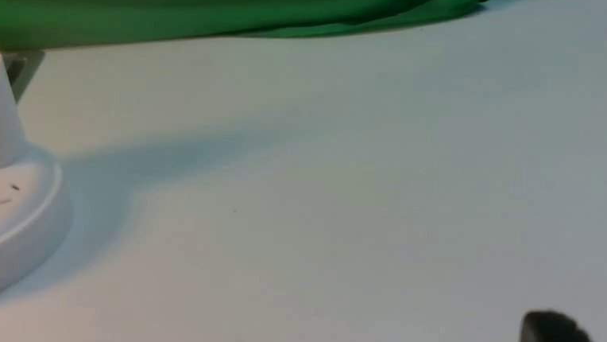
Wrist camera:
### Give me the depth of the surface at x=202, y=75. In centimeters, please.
57cm

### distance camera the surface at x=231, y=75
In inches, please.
22in

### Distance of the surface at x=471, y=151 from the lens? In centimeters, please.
45cm

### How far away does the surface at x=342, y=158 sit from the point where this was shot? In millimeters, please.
455mm

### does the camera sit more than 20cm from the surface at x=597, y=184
yep

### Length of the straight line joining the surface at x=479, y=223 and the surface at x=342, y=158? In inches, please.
4in

